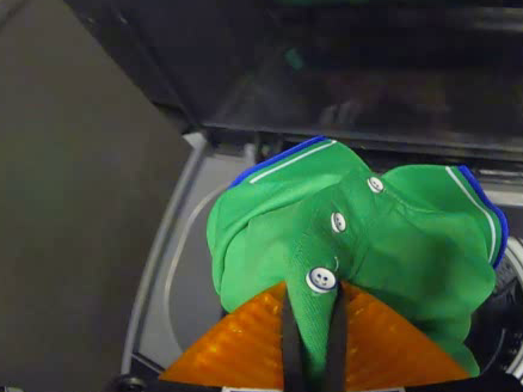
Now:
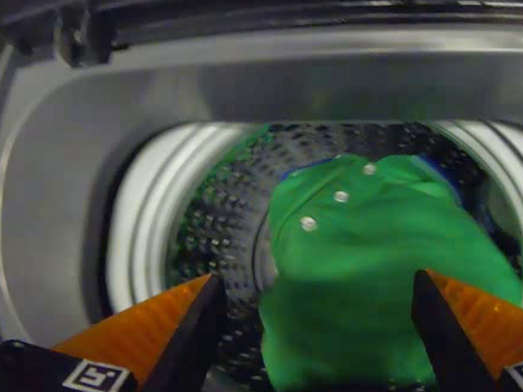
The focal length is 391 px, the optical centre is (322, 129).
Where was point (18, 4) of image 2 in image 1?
[231, 119]
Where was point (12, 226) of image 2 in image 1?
[187, 261]
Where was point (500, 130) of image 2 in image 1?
out of view
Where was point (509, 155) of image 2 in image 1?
out of view
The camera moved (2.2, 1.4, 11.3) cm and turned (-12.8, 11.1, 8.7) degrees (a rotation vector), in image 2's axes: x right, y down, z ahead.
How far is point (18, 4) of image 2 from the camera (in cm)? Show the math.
Same point in image 1: (231, 119)
Lens distortion: too large to triangulate
Estimated depth ≈ 13.2 cm
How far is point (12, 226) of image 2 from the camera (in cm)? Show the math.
Same point in image 1: (187, 261)
Lens distortion: too large to triangulate
Estimated depth ≈ 15.1 cm
